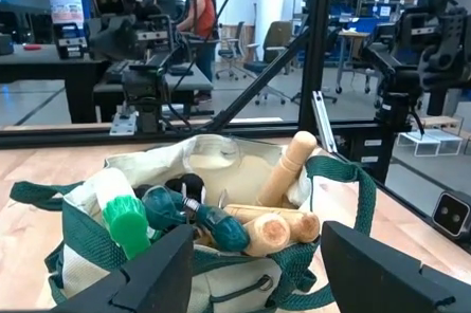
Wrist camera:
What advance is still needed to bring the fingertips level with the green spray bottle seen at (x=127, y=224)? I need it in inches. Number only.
0.5
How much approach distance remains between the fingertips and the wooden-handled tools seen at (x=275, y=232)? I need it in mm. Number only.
38
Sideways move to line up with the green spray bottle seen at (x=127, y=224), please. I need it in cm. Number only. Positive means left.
4.4
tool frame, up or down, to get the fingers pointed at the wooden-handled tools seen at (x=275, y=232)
down
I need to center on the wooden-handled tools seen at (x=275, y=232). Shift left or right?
right
